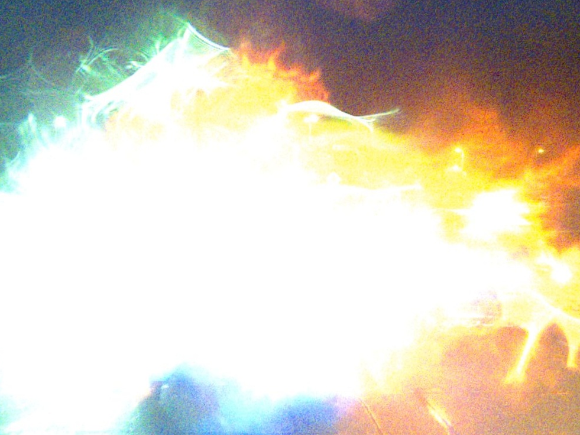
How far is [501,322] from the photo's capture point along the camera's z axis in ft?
38.7

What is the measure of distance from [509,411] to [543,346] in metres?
4.03

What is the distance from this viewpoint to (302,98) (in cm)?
5222

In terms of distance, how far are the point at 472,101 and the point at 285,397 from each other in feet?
146

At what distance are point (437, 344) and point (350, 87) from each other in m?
40.8

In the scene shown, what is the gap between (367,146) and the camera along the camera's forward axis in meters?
52.4

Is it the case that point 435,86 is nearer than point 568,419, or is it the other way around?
point 568,419

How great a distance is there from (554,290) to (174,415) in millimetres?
6007

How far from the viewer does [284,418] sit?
755cm

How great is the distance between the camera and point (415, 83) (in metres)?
51.7

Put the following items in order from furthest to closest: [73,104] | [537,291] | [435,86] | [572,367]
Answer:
1. [435,86]
2. [73,104]
3. [537,291]
4. [572,367]

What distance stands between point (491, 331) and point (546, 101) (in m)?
30.7

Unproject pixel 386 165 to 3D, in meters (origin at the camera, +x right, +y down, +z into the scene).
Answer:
(5.31, -2.74, 52.40)

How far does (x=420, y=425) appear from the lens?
735cm

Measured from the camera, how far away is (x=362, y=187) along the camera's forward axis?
2066 inches

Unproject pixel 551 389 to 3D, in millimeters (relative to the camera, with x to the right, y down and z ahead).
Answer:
(2471, 1548, 9027)

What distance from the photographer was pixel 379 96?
171 feet

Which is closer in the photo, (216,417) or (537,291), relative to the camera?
(216,417)

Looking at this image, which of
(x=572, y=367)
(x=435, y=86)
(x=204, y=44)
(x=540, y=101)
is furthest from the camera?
(x=435, y=86)

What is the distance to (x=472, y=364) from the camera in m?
11.7

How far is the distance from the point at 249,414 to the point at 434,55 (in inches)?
1802

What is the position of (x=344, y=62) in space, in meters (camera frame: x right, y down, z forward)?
(2.95, -8.05, 51.96)

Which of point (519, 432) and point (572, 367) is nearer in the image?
point (519, 432)
